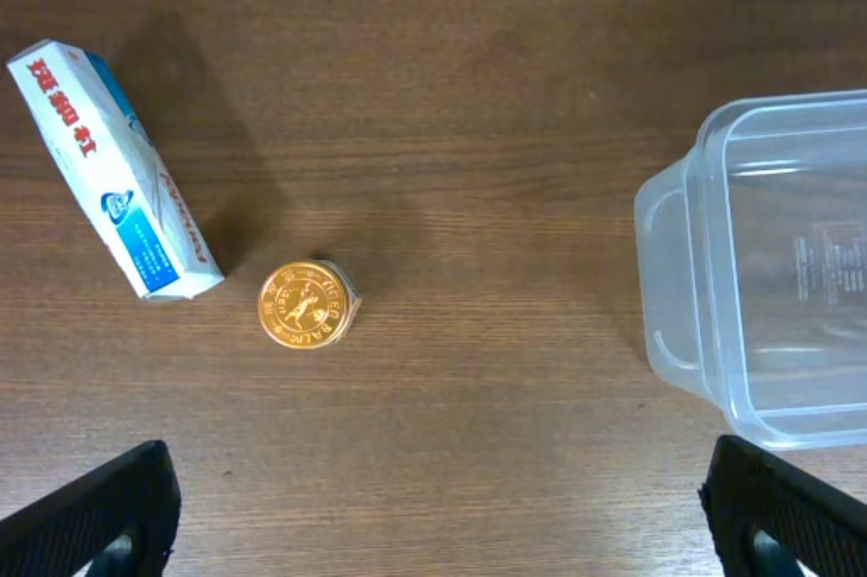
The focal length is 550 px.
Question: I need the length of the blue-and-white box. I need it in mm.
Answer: Roughly 126 mm.

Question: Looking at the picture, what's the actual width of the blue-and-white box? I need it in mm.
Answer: Just about 41 mm.

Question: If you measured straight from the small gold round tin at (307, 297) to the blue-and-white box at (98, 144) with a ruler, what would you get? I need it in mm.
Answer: 116 mm or so.

